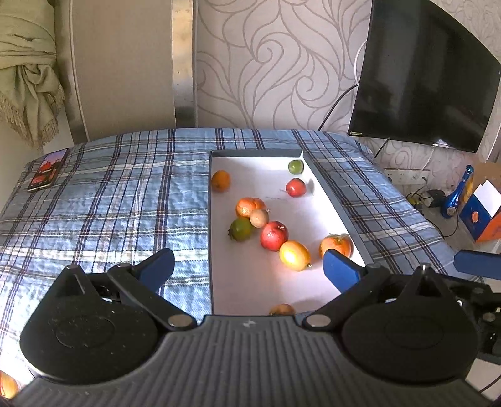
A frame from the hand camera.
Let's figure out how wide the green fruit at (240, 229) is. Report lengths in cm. About 2.7 cm.
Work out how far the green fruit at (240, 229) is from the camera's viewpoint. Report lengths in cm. About 28.2 cm.
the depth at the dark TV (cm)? About 54.7 cm.
